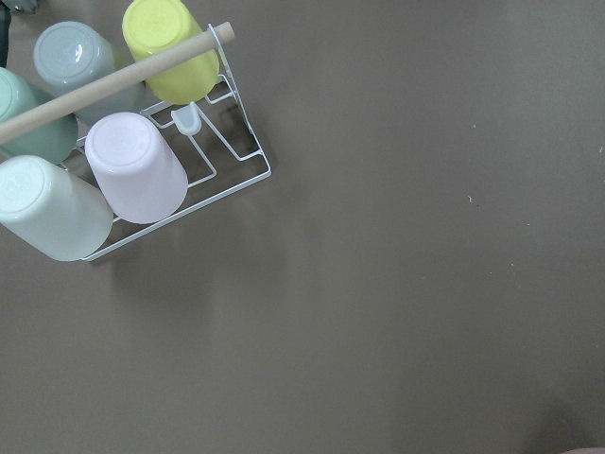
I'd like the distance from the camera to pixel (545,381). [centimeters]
46.0 cm

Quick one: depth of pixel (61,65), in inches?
13.6 in

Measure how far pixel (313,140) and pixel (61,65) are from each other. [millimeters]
258 mm

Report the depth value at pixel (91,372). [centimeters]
46.0 cm

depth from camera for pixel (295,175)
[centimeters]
49.7 cm

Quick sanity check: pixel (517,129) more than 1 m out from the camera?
No

